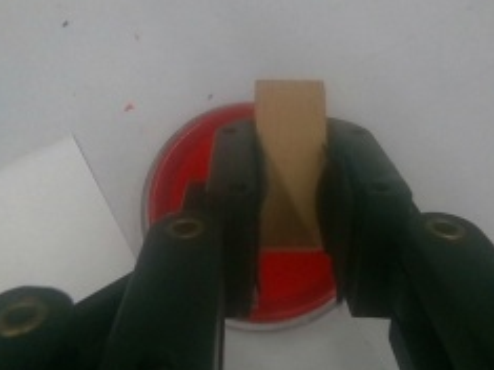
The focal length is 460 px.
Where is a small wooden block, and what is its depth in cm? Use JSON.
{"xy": [291, 99], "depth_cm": 9.9}
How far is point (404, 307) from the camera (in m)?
0.070
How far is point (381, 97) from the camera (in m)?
0.193
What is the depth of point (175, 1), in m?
0.205
